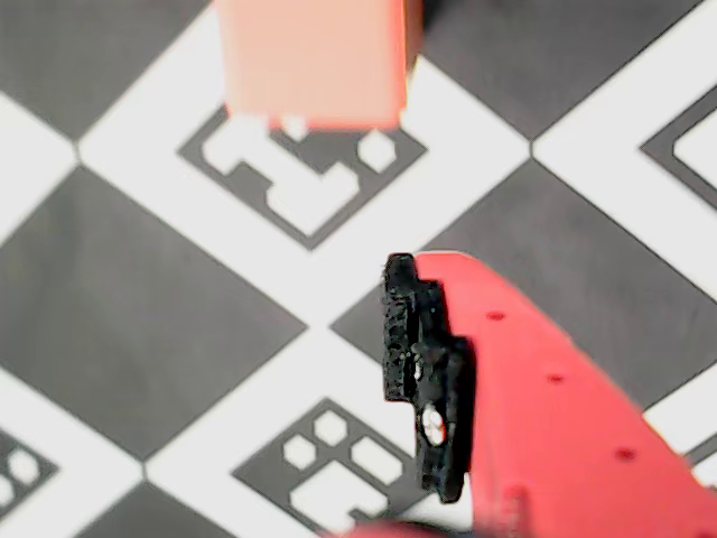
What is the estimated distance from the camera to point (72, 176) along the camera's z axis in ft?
0.704

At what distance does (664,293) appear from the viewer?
21.1cm

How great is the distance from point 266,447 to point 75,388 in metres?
0.069

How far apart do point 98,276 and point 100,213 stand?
0.022 m

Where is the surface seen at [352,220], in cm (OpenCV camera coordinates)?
(-0.9, -1.3, 21.0)

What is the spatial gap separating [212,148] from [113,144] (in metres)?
0.030

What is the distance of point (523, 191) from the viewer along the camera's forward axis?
0.202 metres

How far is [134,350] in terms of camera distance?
0.239m

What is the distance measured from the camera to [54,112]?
0.674 ft

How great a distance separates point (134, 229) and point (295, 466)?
98 mm

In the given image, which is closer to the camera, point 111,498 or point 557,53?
point 557,53

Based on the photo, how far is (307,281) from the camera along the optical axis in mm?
220

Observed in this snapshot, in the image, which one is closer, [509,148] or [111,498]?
[509,148]

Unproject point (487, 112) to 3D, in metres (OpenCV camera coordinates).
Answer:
(0.028, -0.040, 0.194)

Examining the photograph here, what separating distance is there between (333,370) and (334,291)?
0.028 meters

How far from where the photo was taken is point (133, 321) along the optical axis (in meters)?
0.234

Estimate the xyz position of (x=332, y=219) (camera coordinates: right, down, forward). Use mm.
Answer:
(-15, -13, 211)

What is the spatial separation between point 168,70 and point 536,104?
0.326 feet

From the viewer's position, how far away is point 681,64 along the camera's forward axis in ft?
0.599

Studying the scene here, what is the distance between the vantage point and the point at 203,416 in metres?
0.247
